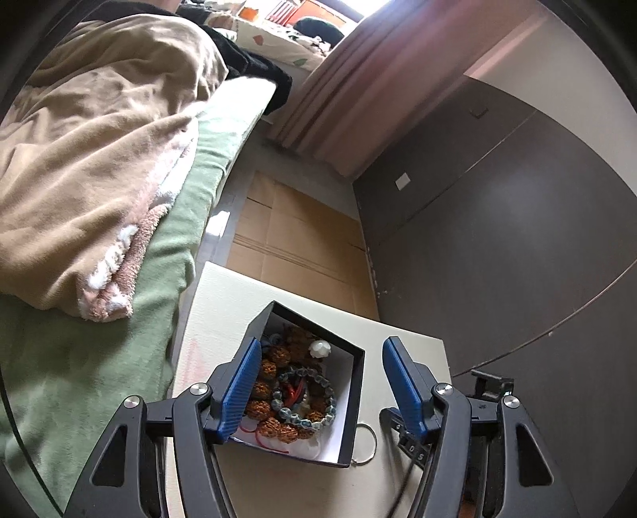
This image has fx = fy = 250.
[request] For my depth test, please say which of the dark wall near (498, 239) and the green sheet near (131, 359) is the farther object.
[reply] the dark wall
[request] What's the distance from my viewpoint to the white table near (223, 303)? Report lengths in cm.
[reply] 22.9 cm
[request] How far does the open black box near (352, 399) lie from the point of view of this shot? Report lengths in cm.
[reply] 19.8 cm
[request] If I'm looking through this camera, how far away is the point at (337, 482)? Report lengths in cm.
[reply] 18.8 cm
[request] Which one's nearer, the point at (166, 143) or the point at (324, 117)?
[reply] the point at (166, 143)
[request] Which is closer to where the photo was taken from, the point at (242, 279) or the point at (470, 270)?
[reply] the point at (242, 279)
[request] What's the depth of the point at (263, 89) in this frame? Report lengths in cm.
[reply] 66.8 cm
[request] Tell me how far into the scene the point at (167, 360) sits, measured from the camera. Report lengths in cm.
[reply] 18.9 cm
